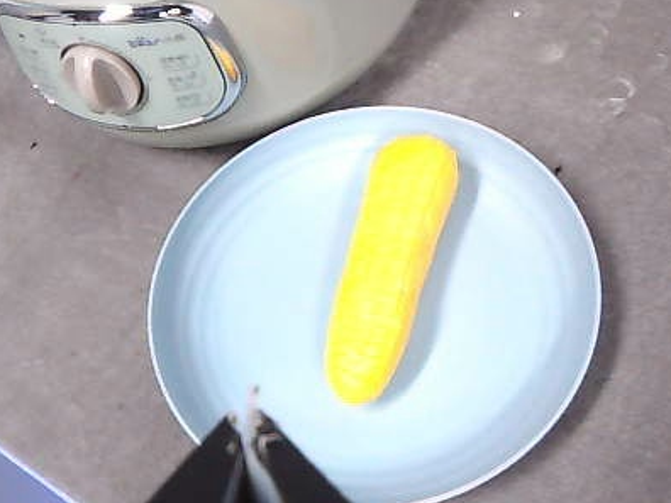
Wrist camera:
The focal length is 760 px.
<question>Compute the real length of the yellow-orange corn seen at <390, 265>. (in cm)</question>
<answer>12.8 centimeters</answer>
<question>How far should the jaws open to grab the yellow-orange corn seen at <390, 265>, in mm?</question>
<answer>35 millimeters</answer>
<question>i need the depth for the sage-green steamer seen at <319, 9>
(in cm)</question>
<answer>34.9 centimeters</answer>
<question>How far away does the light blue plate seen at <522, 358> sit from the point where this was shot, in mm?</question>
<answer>327 millimeters</answer>
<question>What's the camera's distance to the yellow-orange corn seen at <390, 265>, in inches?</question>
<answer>12.8 inches</answer>
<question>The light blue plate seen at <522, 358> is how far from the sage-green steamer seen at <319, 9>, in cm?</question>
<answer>18.0 centimeters</answer>
